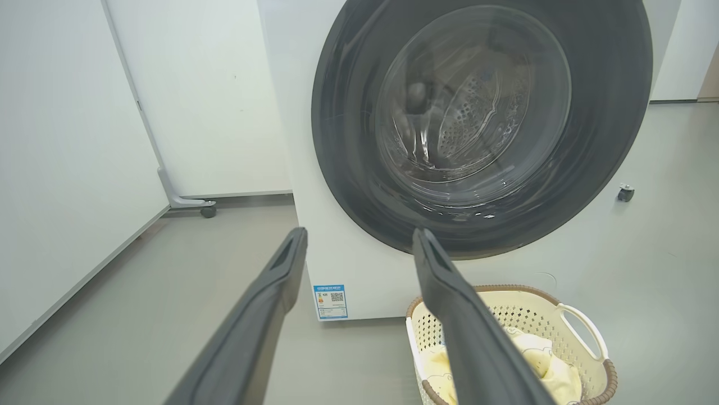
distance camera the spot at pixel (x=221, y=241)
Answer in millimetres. 1009 millimetres
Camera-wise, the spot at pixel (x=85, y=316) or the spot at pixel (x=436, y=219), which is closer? the spot at pixel (x=436, y=219)
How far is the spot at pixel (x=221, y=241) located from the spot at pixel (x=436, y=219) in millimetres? 837 millimetres
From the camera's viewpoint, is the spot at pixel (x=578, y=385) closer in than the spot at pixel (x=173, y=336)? yes
